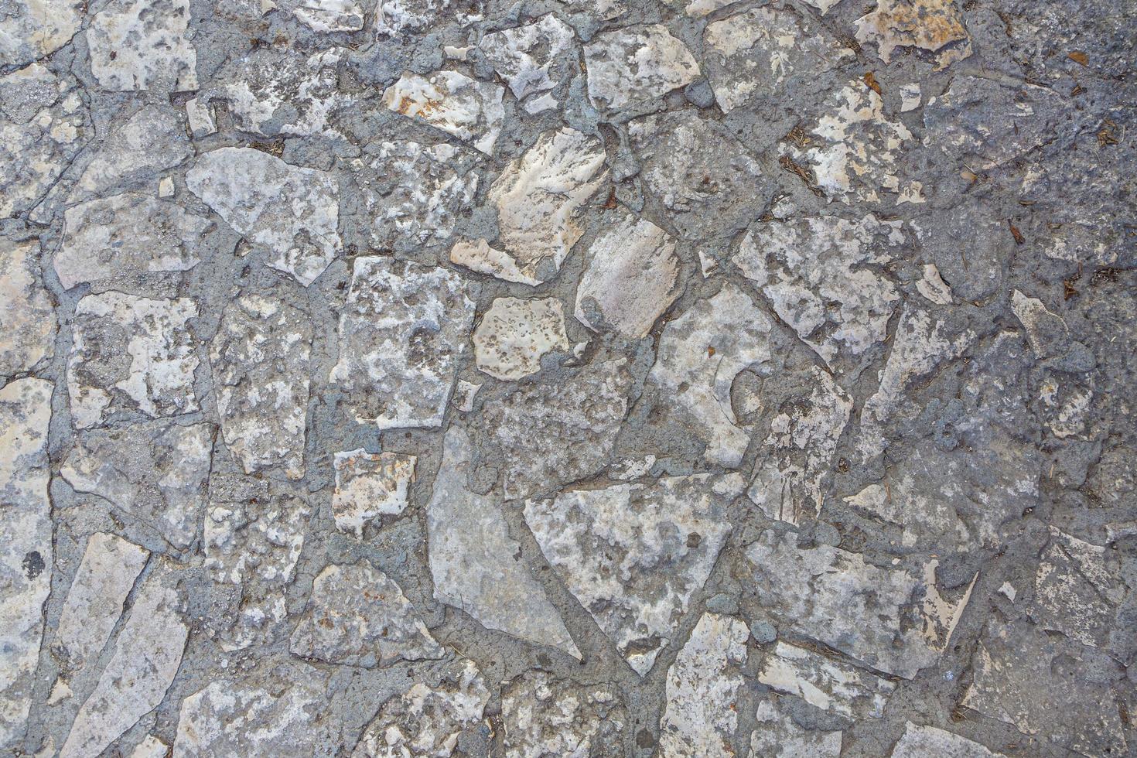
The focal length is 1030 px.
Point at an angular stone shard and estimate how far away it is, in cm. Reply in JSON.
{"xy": [483, 558], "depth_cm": 110.4}
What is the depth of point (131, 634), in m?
1.092
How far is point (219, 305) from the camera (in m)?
1.130
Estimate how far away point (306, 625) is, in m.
1.102
